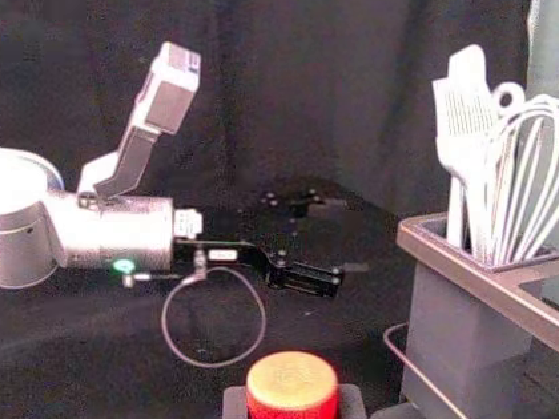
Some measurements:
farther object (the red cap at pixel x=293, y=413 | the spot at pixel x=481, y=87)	spot at pixel x=481, y=87
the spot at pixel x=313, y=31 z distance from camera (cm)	80.4
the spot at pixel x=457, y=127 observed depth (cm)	28.1
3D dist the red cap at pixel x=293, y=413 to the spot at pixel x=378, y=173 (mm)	828
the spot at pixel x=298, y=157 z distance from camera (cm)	88.4
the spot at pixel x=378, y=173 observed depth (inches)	36.6
